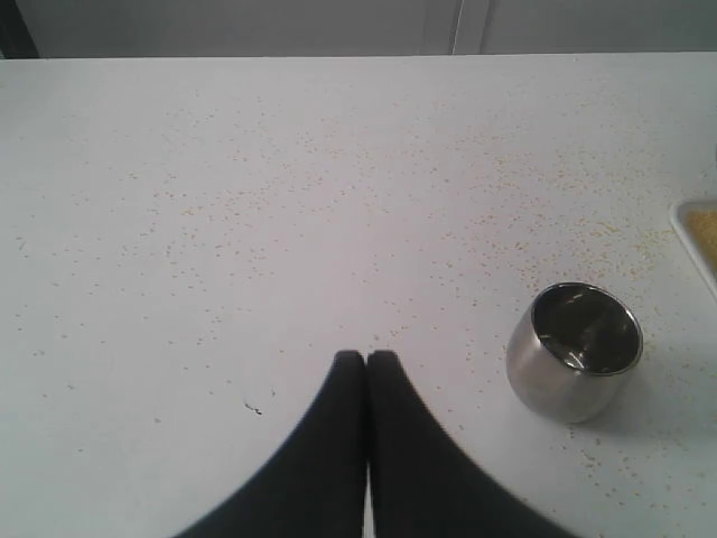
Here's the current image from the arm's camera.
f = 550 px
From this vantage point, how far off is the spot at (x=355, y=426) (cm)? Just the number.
8.6
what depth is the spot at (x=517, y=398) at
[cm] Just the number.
38.5
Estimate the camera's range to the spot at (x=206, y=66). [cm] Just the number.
65.1
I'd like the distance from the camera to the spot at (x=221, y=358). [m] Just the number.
0.399
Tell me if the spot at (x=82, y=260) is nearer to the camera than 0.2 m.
No.
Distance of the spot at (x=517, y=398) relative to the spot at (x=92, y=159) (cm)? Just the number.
44.0
